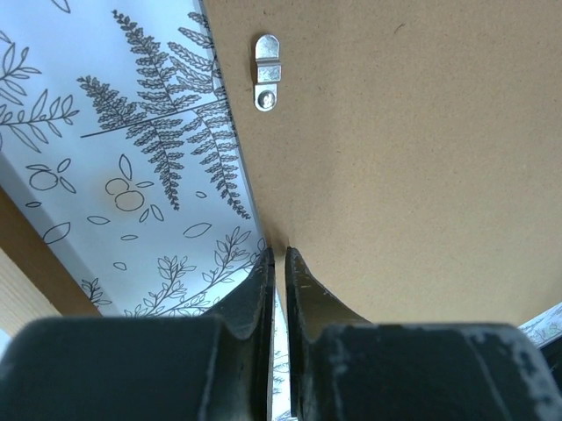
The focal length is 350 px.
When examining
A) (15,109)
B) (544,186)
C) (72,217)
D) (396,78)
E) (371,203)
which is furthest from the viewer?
(544,186)

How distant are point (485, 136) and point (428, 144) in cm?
3.7

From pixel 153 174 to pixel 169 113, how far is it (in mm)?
21

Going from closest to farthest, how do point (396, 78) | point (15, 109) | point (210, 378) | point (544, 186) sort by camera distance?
point (210, 378)
point (15, 109)
point (396, 78)
point (544, 186)

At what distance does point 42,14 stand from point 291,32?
0.215ft

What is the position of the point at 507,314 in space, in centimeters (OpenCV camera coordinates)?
(20.0, 9.3, 30.7)

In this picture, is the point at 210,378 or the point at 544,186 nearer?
the point at 210,378

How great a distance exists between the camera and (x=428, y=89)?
0.139m

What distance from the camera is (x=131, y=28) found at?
0.090 metres

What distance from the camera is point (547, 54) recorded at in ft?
0.509

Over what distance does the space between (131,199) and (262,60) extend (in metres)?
0.062

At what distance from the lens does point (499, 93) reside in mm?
156

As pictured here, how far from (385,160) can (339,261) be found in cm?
5.5

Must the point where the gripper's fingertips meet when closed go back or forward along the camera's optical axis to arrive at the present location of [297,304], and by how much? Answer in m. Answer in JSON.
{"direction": "back", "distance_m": 0.063}

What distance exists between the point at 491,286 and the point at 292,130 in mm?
224

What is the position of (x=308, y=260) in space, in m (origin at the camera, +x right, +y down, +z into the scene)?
(0.011, 0.023, 0.164)

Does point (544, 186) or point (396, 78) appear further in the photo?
point (544, 186)

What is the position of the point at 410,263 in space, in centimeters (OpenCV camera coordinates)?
(7.2, 3.0, 20.0)

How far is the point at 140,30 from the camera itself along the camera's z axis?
91mm

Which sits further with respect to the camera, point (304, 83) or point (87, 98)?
point (304, 83)

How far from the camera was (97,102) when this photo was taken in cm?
9.5

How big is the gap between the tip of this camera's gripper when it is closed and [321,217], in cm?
2.5

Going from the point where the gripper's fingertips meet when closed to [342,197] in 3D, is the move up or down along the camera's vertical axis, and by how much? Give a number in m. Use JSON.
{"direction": "up", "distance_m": 0.026}

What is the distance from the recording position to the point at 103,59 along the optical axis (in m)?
0.091

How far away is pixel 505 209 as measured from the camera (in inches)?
8.29

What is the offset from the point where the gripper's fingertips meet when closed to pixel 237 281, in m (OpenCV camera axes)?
(-0.020, 0.011, 0.003)

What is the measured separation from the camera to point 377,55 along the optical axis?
122 millimetres
